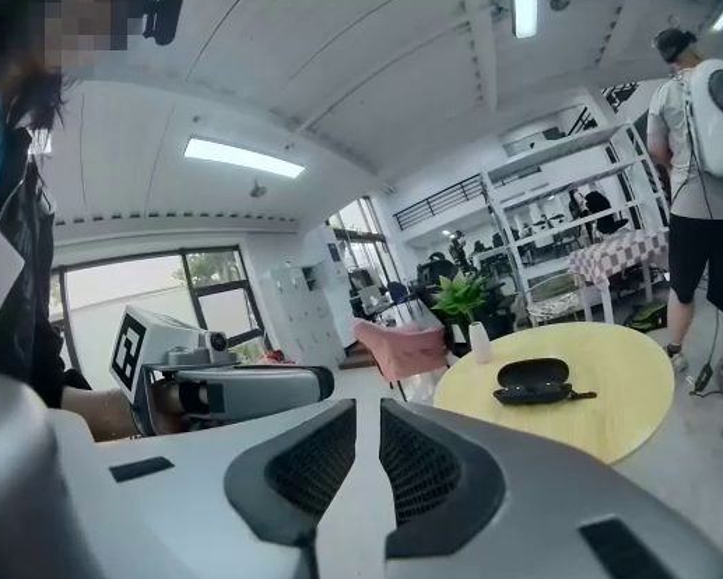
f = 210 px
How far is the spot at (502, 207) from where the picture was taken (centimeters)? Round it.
Depth: 188 centimeters.
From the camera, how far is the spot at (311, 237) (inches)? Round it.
175 inches from the camera.
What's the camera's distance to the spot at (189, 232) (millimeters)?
The depth is 2441 millimeters.
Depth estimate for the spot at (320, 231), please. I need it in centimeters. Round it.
Estimated at 476 centimeters.
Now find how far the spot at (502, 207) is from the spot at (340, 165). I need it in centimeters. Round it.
Looks like 211 centimeters.
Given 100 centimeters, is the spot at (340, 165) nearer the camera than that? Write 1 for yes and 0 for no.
0
